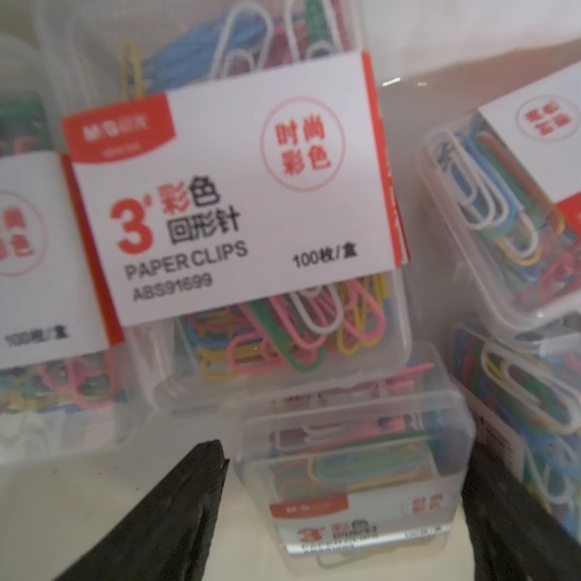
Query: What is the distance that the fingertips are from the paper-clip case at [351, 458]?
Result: 2.9 centimetres
